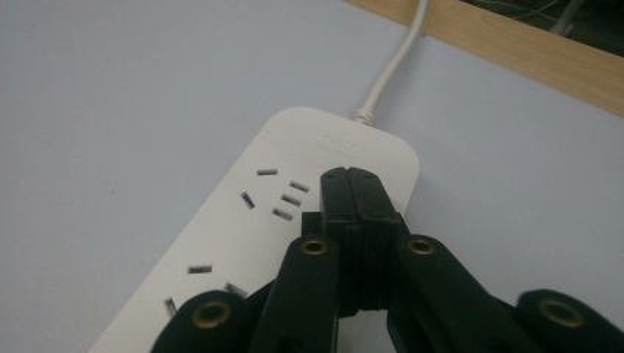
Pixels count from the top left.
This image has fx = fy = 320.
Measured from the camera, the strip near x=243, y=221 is 11.3 cm away.
